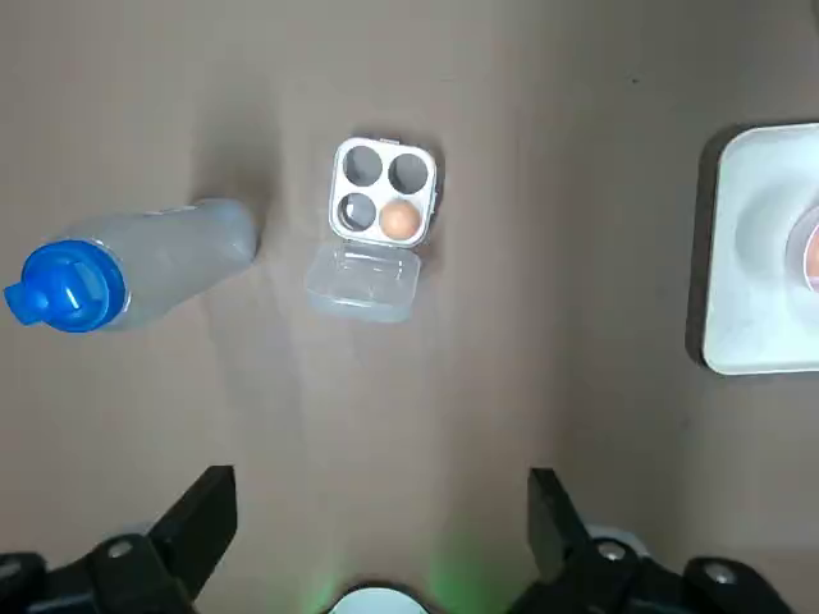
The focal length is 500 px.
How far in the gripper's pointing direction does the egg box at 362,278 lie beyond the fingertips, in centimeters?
32.7 cm in the pointing direction.
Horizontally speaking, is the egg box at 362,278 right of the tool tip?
no
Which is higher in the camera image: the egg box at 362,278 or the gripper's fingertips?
In the camera image, the egg box at 362,278 appears higher than the gripper's fingertips.
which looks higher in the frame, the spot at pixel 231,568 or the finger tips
In the frame, the finger tips appear higher than the spot at pixel 231,568.
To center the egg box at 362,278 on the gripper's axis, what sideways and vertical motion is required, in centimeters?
Move the gripper 4.4 cm to the left and 4.4 cm up.
